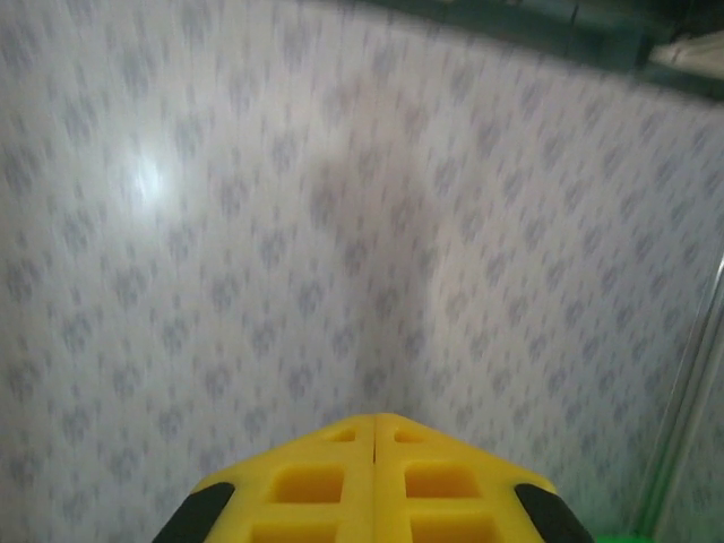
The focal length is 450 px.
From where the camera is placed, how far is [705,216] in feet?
2.59

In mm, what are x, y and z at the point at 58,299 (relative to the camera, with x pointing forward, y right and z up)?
(536, -378, -33)

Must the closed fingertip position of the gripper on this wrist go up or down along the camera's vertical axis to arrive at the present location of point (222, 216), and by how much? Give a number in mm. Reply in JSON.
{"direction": "up", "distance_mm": 106}

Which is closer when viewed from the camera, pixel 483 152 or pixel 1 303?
pixel 1 303

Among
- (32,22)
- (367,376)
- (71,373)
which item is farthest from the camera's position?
(367,376)

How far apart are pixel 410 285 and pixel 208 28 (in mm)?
421

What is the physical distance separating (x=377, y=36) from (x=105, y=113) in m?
0.34

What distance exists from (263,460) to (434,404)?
69.7 cm

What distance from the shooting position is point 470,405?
75.2 centimetres

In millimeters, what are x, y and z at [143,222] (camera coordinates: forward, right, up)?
(542, -276, 61)

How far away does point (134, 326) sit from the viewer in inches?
22.39

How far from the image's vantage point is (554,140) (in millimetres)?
670

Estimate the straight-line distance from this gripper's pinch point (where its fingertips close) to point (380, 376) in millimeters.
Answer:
610

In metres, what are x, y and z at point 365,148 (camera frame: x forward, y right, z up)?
(0.597, -0.002, 0.166)

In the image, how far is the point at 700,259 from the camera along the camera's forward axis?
2.672 ft

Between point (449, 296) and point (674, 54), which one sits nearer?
point (449, 296)

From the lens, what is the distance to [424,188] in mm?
635

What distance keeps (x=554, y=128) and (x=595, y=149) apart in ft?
0.28

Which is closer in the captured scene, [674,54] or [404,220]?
[404,220]

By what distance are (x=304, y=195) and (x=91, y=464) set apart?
0.47 m

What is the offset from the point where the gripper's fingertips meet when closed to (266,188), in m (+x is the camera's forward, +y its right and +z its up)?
(0.480, -0.132, 0.143)

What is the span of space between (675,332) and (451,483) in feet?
3.17

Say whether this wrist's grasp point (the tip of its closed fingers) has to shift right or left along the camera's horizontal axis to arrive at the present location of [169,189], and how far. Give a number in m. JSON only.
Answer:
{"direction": "left", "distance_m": 0.244}

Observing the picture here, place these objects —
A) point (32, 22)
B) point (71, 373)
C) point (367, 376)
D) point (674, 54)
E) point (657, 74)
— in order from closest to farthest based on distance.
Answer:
point (32, 22) < point (71, 373) < point (367, 376) < point (674, 54) < point (657, 74)

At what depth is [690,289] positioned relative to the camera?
0.83 m

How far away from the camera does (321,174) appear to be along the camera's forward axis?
589 mm

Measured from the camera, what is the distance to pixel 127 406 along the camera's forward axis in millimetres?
592
